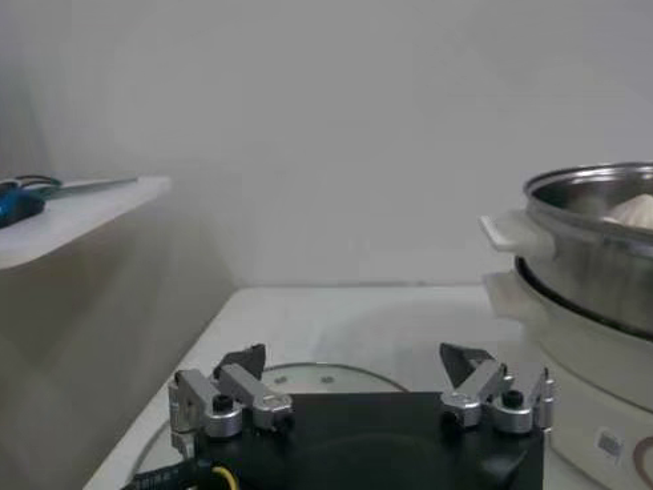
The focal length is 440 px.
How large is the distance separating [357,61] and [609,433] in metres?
0.541

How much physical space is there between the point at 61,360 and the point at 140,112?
1.749 feet

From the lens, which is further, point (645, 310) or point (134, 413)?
point (134, 413)

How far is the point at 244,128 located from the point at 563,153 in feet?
1.588

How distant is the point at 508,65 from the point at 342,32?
0.786 feet

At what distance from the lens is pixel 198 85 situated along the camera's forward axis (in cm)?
67.5

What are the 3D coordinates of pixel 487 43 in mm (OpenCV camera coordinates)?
(224, -280, 604)

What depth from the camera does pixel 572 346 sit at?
0.324m

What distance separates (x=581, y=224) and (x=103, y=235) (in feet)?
2.451

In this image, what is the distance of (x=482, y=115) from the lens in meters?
0.636

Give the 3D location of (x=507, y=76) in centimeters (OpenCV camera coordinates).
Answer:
(25.6, -23.8, 61.5)

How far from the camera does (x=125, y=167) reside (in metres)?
0.731

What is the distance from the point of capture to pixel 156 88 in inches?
26.90

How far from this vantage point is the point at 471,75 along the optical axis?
0.620m

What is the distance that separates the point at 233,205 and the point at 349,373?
0.363m

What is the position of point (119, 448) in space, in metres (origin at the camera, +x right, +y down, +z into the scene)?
(-0.204, 0.199, 0.427)

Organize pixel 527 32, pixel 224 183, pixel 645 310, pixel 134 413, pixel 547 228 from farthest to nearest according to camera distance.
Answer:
pixel 134 413
pixel 224 183
pixel 527 32
pixel 547 228
pixel 645 310

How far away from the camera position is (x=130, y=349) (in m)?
0.851

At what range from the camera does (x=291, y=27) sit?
2.071 ft

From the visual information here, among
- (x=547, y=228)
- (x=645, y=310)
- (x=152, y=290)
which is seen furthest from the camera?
(x=152, y=290)

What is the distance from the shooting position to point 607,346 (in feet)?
0.975

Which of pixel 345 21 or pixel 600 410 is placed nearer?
pixel 600 410

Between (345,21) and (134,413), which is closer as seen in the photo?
(345,21)
